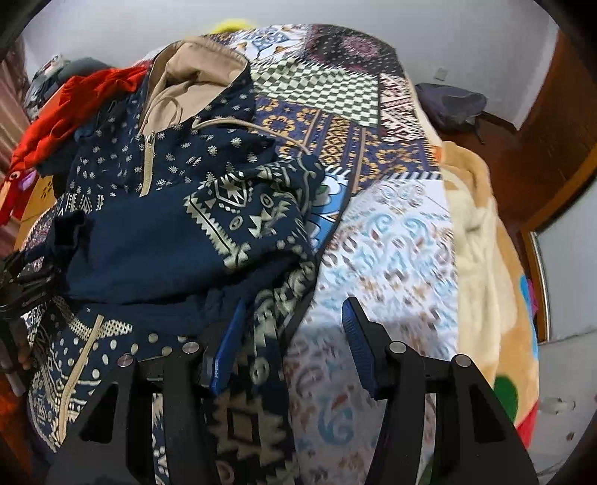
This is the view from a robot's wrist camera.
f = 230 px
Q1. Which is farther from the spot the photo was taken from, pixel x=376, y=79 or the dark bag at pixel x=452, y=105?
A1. The dark bag at pixel x=452, y=105.

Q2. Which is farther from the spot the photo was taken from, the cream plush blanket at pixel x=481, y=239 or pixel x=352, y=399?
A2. The cream plush blanket at pixel x=481, y=239.

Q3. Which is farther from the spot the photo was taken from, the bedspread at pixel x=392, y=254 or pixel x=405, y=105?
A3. Pixel x=405, y=105.

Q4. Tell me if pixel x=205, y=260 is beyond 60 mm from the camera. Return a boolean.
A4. True

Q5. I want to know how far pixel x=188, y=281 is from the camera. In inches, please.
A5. 5.7 in.

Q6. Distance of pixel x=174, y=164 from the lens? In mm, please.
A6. 242 mm.

